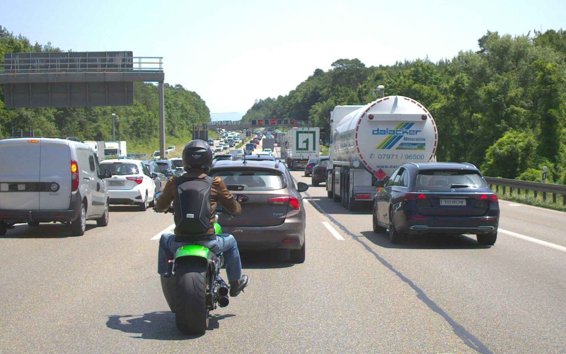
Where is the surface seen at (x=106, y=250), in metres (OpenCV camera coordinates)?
(-2.89, 1.19, 17.76)

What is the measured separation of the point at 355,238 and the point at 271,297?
9.00m

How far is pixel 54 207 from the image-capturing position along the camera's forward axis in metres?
20.4

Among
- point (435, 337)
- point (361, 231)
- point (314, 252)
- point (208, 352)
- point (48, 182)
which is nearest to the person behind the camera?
point (208, 352)

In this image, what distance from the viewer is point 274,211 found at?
48.7 ft

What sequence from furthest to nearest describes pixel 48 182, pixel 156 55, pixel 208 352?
pixel 156 55 > pixel 48 182 > pixel 208 352

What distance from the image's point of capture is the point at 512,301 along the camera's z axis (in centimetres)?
1182

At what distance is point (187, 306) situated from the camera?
8.79m

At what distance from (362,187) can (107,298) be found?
63.9ft

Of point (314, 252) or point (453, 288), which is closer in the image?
point (453, 288)

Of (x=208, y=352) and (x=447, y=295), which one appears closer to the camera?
(x=208, y=352)

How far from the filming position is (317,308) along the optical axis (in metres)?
11.1

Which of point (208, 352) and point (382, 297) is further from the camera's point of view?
point (382, 297)

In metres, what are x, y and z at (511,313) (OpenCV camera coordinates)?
(2.27, 1.35, 10.81)

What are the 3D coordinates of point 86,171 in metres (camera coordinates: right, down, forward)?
(-3.73, -0.10, 20.55)

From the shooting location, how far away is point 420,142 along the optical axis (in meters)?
30.7

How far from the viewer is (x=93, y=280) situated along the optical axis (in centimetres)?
1330

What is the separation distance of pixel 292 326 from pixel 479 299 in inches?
108

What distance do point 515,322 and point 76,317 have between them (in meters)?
4.13

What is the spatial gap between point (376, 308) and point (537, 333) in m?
2.03

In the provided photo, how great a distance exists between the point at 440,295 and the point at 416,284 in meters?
1.08

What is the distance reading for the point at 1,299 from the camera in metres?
11.6

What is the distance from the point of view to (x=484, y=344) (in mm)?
8782
